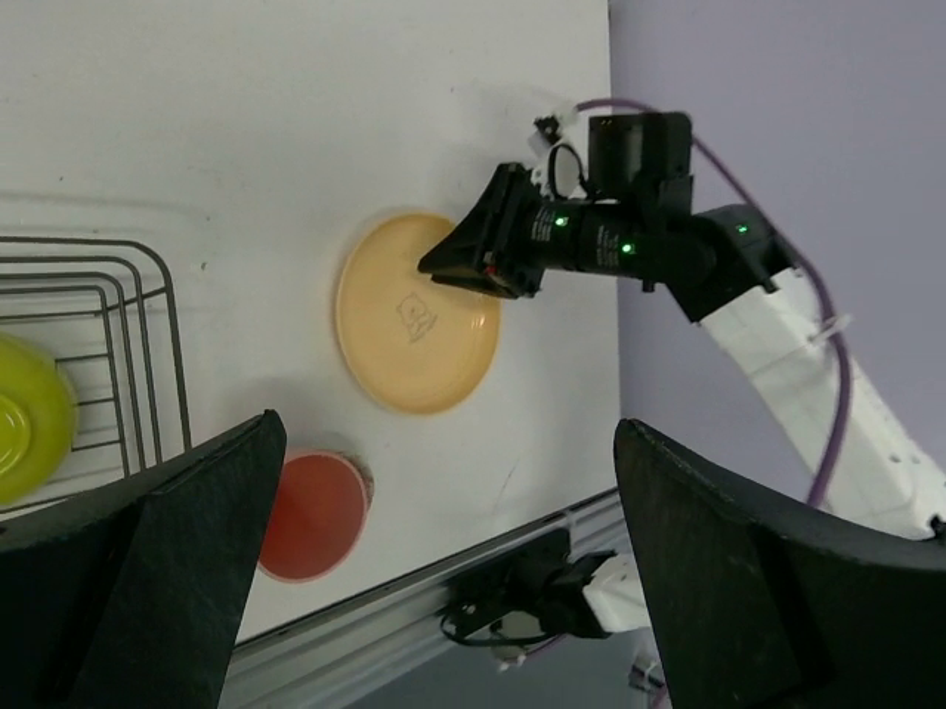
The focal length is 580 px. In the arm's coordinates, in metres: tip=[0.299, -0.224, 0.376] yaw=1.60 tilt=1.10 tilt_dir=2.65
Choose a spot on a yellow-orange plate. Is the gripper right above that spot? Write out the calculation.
Yellow-orange plate: at (419, 338)
Where the gripper would land: (113, 380)
Offset right in the image ≈ 0.270 m
Offset up in the image ≈ 0.038 m
Image right, in the arm's axes = (cos(yaw), sin(yaw)) = (cos(1.60), sin(1.60)) = (-0.029, 1.000)
Image up, in the arm's axes = (-sin(yaw), cos(yaw)) = (-1.000, -0.029)
Move = offset right × image right + offset up × image up = 0.270 × (-0.029, 1.000) + 0.038 × (-1.000, -0.029) = (-0.046, 0.269) m
Goal = tip + move = (0.299, -0.224) + (-0.046, 0.269) = (0.253, 0.045) m
Length of the move = √((-0.046)² + 0.269²) = 0.273 m
Lined up (within 0.02 m)? 0.273 ≥ 0.02, so no
